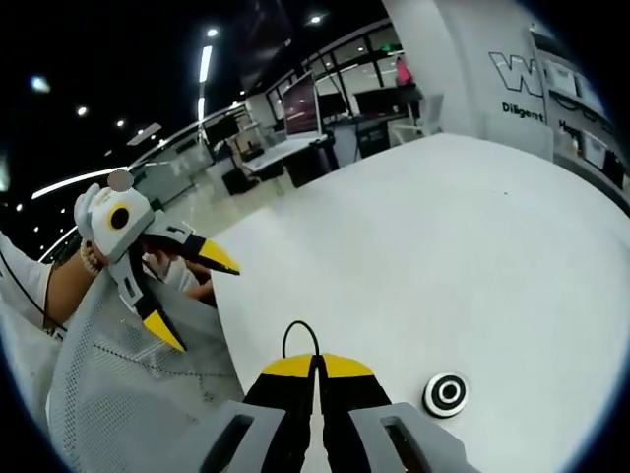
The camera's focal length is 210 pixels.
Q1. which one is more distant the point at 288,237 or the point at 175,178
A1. point at 175,178

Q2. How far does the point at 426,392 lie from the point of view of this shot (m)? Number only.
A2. 0.12

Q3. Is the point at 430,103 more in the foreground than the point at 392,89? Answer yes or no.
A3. yes

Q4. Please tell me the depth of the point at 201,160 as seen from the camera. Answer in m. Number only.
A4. 4.03

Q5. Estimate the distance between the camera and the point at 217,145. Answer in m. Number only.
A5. 2.90

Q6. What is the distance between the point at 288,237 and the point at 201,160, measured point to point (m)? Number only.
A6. 4.98

